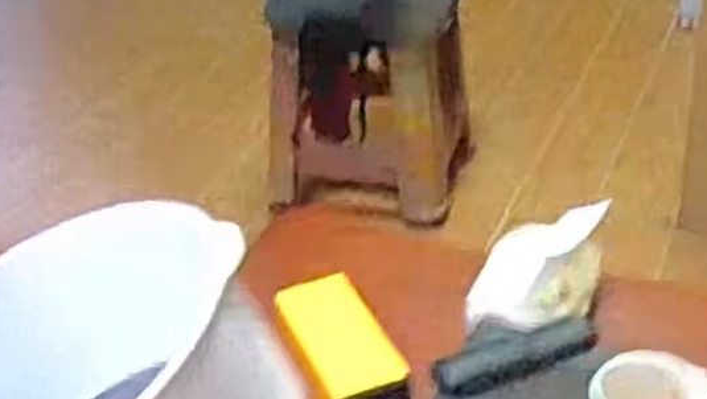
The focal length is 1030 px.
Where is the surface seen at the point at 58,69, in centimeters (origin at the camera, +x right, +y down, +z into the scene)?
(-72.8, -32.3, 259.0)

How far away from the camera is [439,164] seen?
6.308 ft

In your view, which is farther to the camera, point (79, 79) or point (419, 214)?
point (79, 79)

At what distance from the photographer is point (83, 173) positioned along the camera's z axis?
2.218 meters

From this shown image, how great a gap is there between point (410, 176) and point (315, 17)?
339 mm

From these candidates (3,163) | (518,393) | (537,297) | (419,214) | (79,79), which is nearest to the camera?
(518,393)

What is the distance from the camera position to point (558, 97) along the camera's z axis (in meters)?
2.388

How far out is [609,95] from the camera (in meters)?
2.349

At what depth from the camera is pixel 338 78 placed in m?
1.915

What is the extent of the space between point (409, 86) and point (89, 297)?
5.110ft

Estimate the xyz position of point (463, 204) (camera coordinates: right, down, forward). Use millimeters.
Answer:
(214, 9, 2007)

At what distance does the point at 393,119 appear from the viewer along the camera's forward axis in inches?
74.81

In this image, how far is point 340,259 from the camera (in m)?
1.484

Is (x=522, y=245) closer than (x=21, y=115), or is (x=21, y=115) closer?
(x=522, y=245)

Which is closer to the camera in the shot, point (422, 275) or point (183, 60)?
point (422, 275)

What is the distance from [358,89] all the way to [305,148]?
6.05 inches

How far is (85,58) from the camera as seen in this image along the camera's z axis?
2.624 metres

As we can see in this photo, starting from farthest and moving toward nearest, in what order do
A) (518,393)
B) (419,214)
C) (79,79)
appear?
(79,79) → (419,214) → (518,393)

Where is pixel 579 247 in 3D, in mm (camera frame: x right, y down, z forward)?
(199, 43, 907)

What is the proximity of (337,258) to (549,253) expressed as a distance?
60.5cm

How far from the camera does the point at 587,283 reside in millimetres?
910

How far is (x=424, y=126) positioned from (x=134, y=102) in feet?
2.592

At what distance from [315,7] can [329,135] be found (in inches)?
9.47
